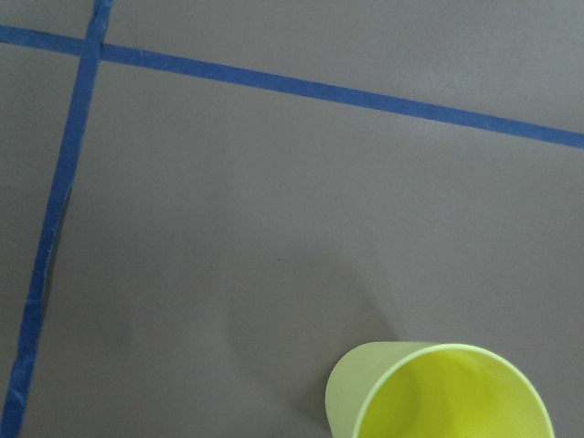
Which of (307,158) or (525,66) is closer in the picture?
(307,158)

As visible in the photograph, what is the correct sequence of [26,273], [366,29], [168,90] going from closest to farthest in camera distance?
[26,273], [168,90], [366,29]

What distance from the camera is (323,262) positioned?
230 mm

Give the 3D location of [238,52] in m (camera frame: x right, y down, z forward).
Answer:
(-0.030, -0.095, 0.243)

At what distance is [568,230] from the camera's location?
25.5cm

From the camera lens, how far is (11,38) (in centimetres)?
22.5

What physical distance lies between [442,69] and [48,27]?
226mm

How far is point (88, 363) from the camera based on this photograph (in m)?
0.206

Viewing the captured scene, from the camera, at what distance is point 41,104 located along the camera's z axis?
22.3 cm

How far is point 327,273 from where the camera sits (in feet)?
0.754

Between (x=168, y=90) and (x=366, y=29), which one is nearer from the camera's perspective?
(x=168, y=90)

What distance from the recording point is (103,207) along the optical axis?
8.62 inches

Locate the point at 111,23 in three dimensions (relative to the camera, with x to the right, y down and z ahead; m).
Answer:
(-0.099, -0.108, 0.235)

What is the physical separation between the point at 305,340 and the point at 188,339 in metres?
0.060

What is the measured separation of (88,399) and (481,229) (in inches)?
8.94

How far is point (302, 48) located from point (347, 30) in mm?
30

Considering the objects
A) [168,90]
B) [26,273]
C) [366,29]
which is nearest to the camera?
[26,273]

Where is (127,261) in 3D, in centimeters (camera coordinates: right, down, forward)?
(-8.4, 2.2, 21.6)

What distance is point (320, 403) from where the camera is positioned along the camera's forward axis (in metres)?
0.219

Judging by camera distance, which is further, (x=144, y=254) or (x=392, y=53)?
(x=392, y=53)

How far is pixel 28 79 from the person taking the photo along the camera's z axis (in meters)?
0.224

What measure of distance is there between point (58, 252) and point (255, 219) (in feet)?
0.327

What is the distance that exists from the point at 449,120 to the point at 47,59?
22.7 centimetres
